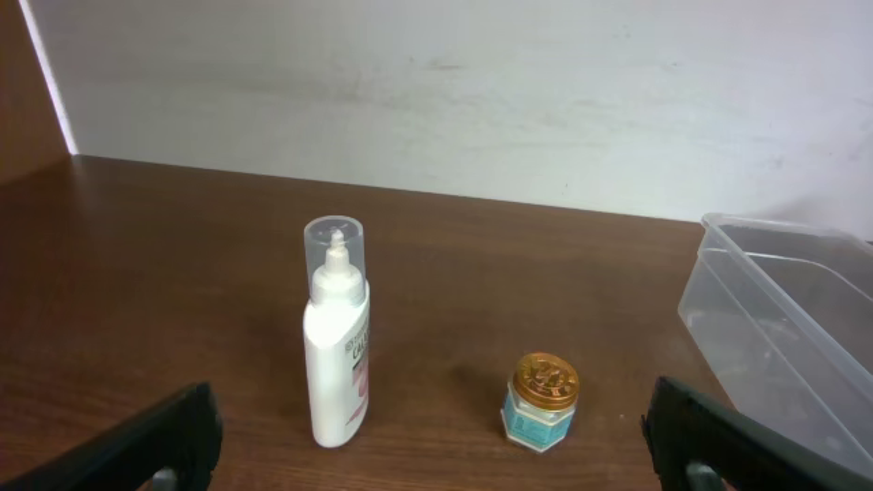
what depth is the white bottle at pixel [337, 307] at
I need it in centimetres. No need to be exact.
Roughly 23 cm.

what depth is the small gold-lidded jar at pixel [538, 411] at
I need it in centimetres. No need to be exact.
Roughly 26 cm.

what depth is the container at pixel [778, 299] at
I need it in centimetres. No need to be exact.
Roughly 30 cm.

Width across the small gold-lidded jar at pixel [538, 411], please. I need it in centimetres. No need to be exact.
Roughly 4 cm.

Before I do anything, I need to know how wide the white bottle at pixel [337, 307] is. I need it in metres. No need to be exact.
Roughly 0.03 m.

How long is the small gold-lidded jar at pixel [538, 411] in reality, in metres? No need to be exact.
Roughly 0.06 m.

